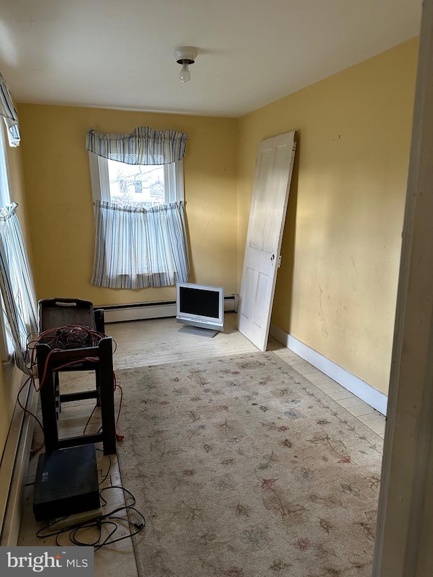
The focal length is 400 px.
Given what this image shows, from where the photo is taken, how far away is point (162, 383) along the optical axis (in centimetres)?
318

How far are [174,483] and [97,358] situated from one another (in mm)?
779

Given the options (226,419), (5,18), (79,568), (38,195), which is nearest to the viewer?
(79,568)

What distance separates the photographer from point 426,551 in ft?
2.02

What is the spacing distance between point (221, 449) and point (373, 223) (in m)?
1.75

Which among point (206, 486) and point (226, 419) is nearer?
point (206, 486)

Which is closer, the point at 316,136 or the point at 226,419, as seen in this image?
the point at 226,419

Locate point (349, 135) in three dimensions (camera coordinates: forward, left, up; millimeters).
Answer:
(2857, -948, 1090)

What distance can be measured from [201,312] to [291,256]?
3.92ft

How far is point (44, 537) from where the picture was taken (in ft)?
5.73

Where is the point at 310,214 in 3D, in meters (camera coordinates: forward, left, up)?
(3.43, -0.81, 0.64)

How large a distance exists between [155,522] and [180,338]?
7.96 feet

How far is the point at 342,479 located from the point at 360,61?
2.60m

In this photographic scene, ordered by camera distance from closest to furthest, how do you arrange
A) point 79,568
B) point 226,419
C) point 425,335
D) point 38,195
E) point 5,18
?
point 425,335 → point 79,568 → point 5,18 → point 226,419 → point 38,195

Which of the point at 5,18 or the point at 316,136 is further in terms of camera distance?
the point at 316,136

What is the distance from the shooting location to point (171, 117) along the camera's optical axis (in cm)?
446

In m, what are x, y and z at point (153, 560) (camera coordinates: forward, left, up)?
(1.64, 0.26, -1.11)

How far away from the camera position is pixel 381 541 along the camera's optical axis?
0.73 metres

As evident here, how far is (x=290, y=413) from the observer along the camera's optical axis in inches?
108

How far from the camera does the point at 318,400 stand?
2.92m

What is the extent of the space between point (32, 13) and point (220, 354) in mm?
2828

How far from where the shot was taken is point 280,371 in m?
3.39

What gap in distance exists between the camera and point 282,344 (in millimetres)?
4016
